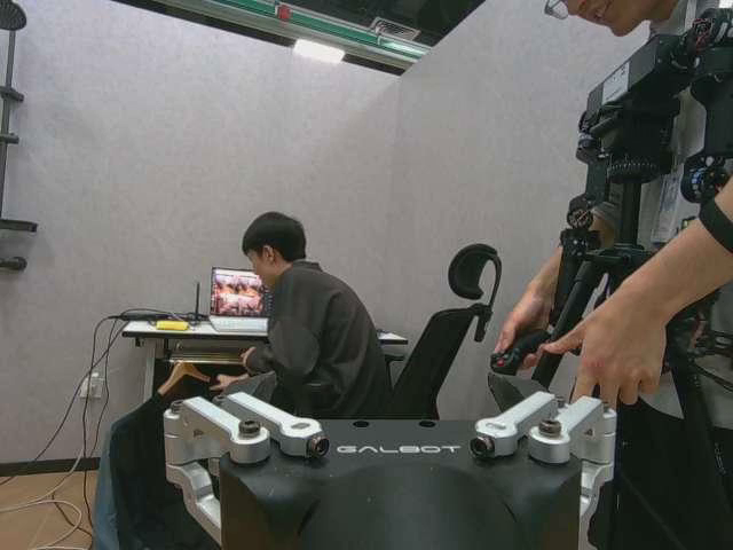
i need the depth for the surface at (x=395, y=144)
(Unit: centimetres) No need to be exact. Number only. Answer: 255
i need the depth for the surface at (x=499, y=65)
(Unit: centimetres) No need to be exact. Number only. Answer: 170
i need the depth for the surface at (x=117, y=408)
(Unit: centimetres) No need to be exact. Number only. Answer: 209
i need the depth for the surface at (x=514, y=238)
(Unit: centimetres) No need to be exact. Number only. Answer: 156
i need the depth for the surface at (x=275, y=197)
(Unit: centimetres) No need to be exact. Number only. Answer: 234
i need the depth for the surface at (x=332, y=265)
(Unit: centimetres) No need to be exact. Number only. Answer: 245
